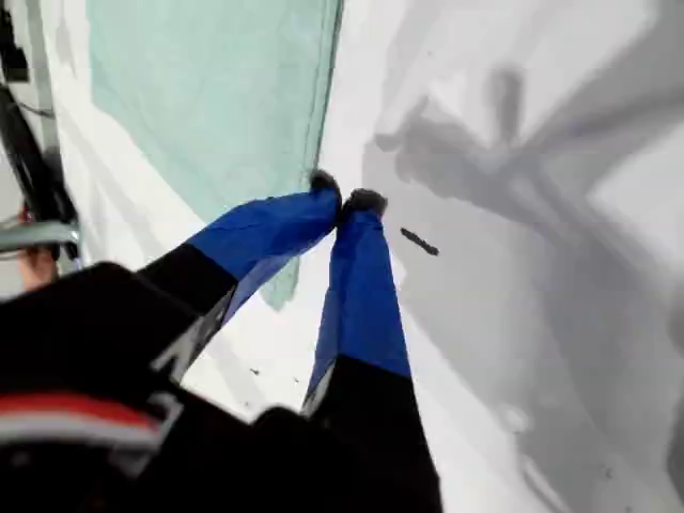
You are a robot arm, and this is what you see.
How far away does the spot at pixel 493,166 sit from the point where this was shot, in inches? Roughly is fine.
6 inches
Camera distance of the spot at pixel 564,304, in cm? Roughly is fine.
15 centimeters
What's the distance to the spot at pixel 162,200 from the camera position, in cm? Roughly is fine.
33 centimeters
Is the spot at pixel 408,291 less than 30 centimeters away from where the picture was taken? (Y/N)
Y
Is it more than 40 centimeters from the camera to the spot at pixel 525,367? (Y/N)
N
